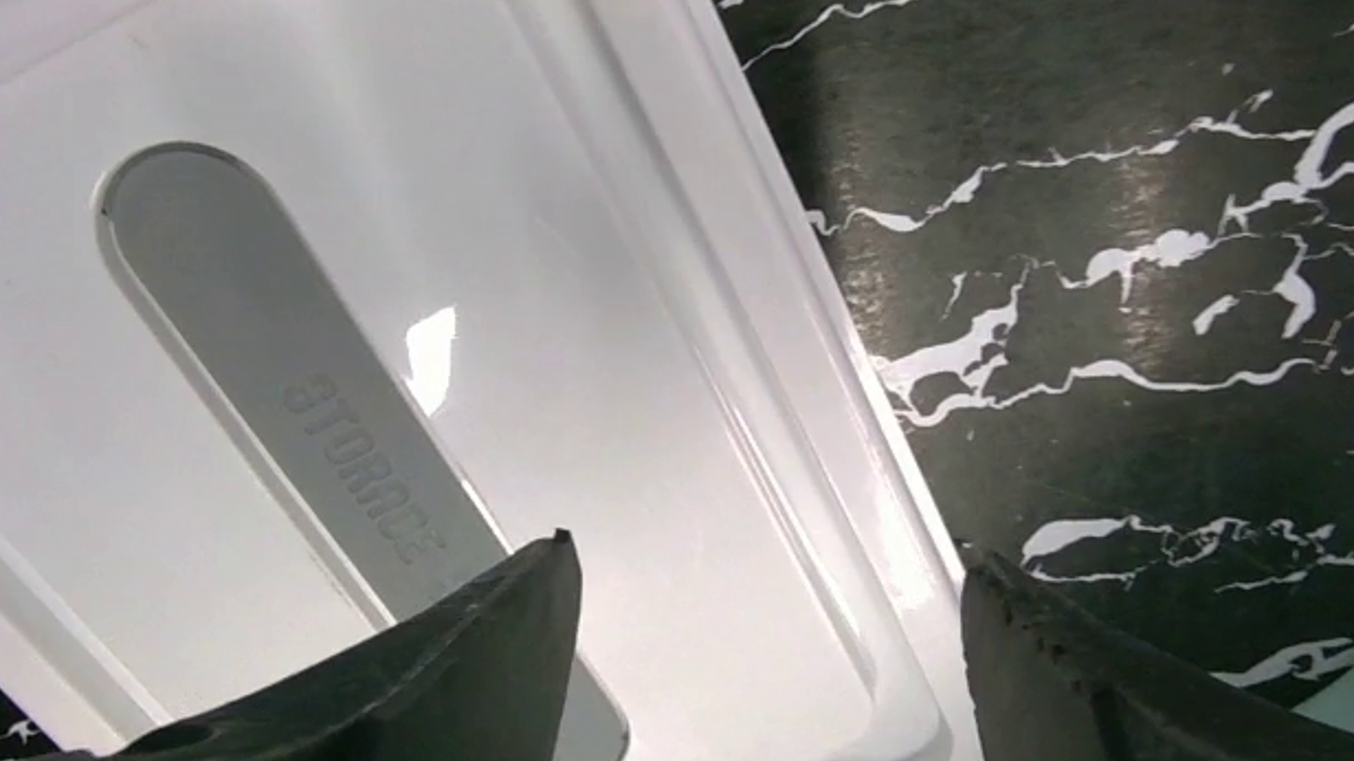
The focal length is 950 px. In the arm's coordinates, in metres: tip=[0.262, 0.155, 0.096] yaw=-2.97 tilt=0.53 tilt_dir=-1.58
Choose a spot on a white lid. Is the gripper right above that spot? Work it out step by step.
White lid: at (522, 249)
Going straight down, the gripper lands at: (733, 425)
Gap right in the picture ≈ -0.043 m
Gap up in the picture ≈ 0.040 m
Picture right, in the arm's axes = (cos(yaw), sin(yaw)) = (cos(-2.97), sin(-2.97)) = (-0.985, -0.171)
Picture up, in the arm's axes = (-sin(yaw), cos(yaw)) = (0.171, -0.985)
Move = gap right * picture right + gap up * picture up = -0.043 * (-0.985, -0.171) + 0.040 * (0.171, -0.985) = (0.049, -0.032) m
Target = tip + move = (0.262, 0.155) + (0.049, -0.032) = (0.311, 0.123) m
Length of the move = sqrt(0.049^2 + (-0.032)^2) = 0.059 m
Lined up (within 0.02 m)? 0.059 >= 0.02, so no
